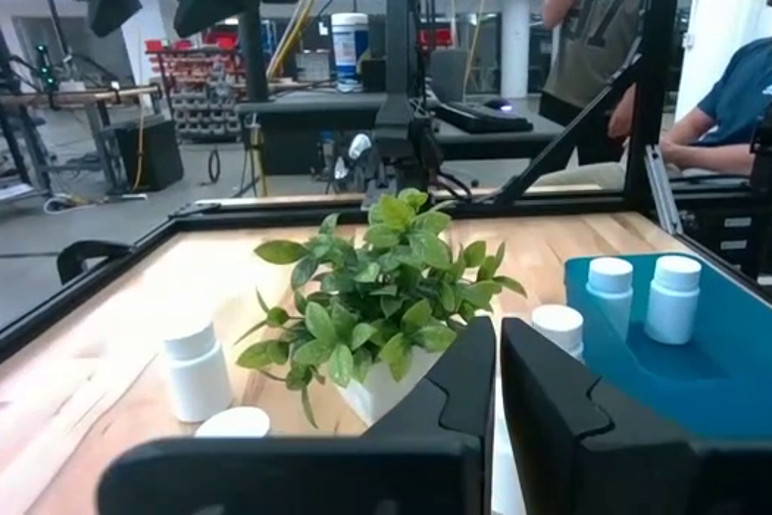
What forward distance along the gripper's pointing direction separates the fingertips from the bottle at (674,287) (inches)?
11.1 in

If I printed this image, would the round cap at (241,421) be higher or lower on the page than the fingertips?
Lower

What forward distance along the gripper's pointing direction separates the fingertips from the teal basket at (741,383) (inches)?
5.5 in

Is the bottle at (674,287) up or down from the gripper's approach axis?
Down

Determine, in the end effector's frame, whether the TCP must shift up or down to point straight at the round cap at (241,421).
Down

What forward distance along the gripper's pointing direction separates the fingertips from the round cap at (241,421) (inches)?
3.7 in

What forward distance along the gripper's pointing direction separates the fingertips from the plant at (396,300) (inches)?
6.1 in

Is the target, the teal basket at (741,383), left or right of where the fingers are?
Right

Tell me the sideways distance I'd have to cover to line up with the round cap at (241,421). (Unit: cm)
Left 11.5 cm

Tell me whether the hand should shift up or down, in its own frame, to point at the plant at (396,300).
Down

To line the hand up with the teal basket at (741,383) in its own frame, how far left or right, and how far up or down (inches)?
Right 6.2 in, down 4.3 in

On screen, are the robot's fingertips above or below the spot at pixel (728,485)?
Above

